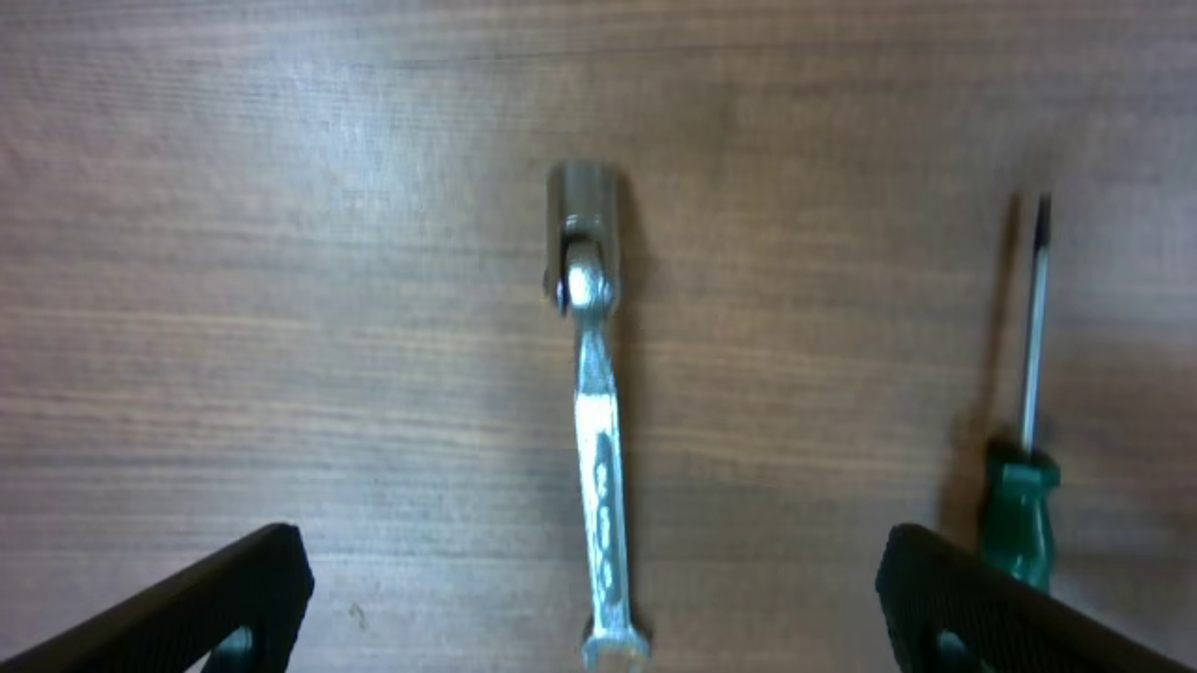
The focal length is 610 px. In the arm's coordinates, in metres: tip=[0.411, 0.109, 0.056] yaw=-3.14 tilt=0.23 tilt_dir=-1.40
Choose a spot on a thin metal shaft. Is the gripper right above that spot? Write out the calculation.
Thin metal shaft: pixel (1044, 199)
Where the gripper would land: (605, 432)
Offset right in the picture ≈ 0.106 m
Offset up in the picture ≈ 0.056 m
Picture right, in the arm's axes = (cos(yaw), sin(yaw)) = (cos(-3.14), sin(-3.14)) = (-1.000, -0.002)
Picture up, in the arm's axes = (-sin(yaw), cos(yaw)) = (0.002, -1.000)
Move = offset right × picture right + offset up × picture up = 0.106 × (-1.000, -0.002) + 0.056 × (0.002, -1.000) = (-0.106, -0.056) m
Goal = tip + move = (0.411, 0.109) + (-0.106, -0.056) = (0.305, 0.053) m
Length of the move = √((-0.106)² + (-0.056)²) = 0.120 m
Lined up (within 0.02 m)? 0.120 ≥ 0.02, so no
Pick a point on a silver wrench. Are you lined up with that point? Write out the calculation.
Silver wrench: pixel (584, 197)
Where the gripper would land: (605, 432)
Offset right in the picture ≈ -0.006 m
Offset up in the picture ≈ 0.054 m
Picture right, in the arm's axes = (cos(yaw), sin(yaw)) = (cos(-3.14), sin(-3.14)) = (-1.000, -0.002)
Picture up, in the arm's axes = (-sin(yaw), cos(yaw)) = (0.002, -1.000)
Move = offset right × picture right + offset up × picture up = -0.006 × (-1.000, -0.002) + 0.054 × (0.002, -1.000) = (0.006, -0.054) m
Goal = tip + move = (0.411, 0.109) + (0.006, -0.054) = (0.417, 0.055) m
Length of the move = √(0.006² + (-0.054)²) = 0.054 m
Lined up (within 0.02 m)? 0.054 ≥ 0.02, so no
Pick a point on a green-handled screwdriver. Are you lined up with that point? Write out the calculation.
Green-handled screwdriver: pixel (1020, 468)
Where the gripper would land: (605, 432)
Offset right in the picture ≈ 0.105 m
Offset up in the picture ≈ -0.011 m
Picture right, in the arm's axes = (cos(yaw), sin(yaw)) = (cos(-3.14), sin(-3.14)) = (-1.000, -0.002)
Picture up, in the arm's axes = (-sin(yaw), cos(yaw)) = (0.002, -1.000)
Move = offset right × picture right + offset up × picture up = 0.105 × (-1.000, -0.002) + (-0.011) × (0.002, -1.000) = (-0.105, 0.011) m
Goal = tip + move = (0.411, 0.109) + (-0.105, 0.011) = (0.306, 0.120) m
Length of the move = √((-0.105)² + 0.011²) = 0.106 m
Lined up (within 0.02 m)? 0.106 ≥ 0.02, so no
